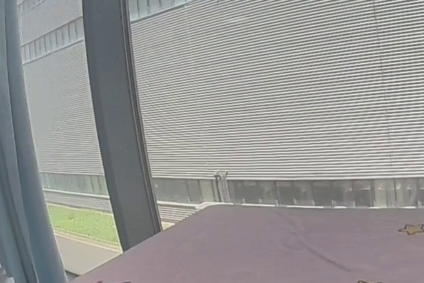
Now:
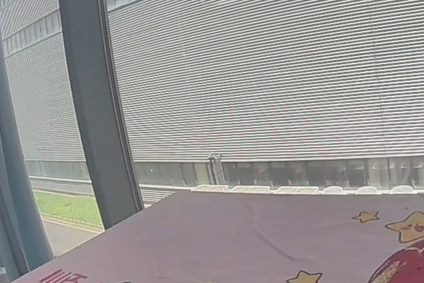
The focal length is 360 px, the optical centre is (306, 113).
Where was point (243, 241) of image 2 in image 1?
[293, 253]
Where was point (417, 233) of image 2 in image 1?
out of view
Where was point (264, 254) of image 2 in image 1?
[318, 265]
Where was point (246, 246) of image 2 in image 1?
[298, 258]
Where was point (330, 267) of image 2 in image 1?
[389, 276]
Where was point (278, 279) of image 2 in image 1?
out of view
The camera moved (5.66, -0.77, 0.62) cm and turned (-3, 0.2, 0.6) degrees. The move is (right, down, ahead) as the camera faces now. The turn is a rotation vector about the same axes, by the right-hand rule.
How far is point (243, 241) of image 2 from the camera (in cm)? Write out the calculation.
In image 1: (293, 253)
Lens distortion: too large to triangulate
Depth by eye ≈ 38.7 cm
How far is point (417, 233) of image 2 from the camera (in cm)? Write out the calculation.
In image 1: out of view, so can't triangulate
Depth by eye ≈ 35.5 cm
